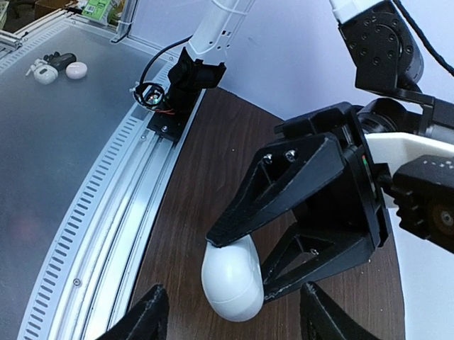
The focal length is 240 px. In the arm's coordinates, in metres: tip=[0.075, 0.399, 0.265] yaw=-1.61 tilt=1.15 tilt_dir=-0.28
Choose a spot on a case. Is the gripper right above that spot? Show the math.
Case: pixel (230, 280)
Going straight down, the gripper lands at: (234, 297)
Gap right in the picture ~ -0.002 m
Gap up in the picture ~ 0.007 m
Picture right, in the arm's axes = (cos(yaw), sin(yaw)) = (cos(-1.61), sin(-1.61)) = (-0.039, -0.999)
Picture up, in the arm's axes = (-sin(yaw), cos(yaw)) = (0.999, -0.039)
Move = gap right * picture right + gap up * picture up = -0.002 * (-0.039, -0.999) + 0.007 * (0.999, -0.039) = (0.007, 0.002) m
New position = tip + move = (0.075, 0.399) + (0.007, 0.002) = (0.082, 0.401) m
Length of the move = sqrt(0.007**2 + 0.002**2) = 0.007 m
Lined up (within 0.02 m)? 0.007 < 0.02, so yes
